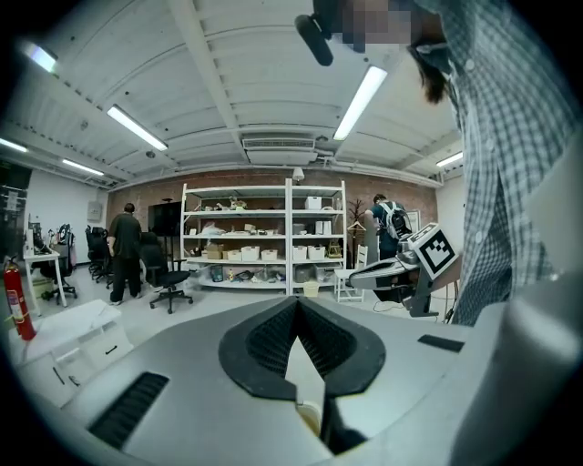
The camera sees the spot at (344, 261) at a depth of 7 ft.
The camera sees the spot at (204, 213) at a depth of 7 ft.
The camera sees the spot at (295, 272) at a depth of 8 ft.
The camera sees the spot at (277, 116) at a depth of 6 ft.
The camera sees the spot at (287, 129) at a depth of 7 ft.
